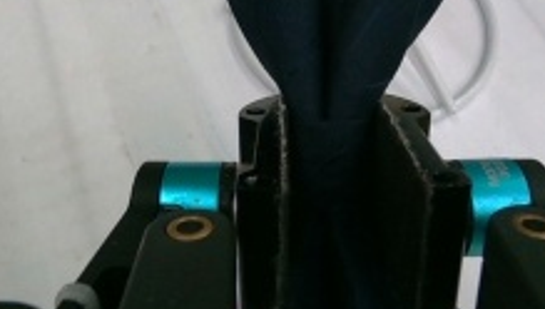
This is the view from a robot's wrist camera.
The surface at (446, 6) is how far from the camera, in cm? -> 28.1 cm
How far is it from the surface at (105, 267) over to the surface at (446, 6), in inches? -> 10.0 in
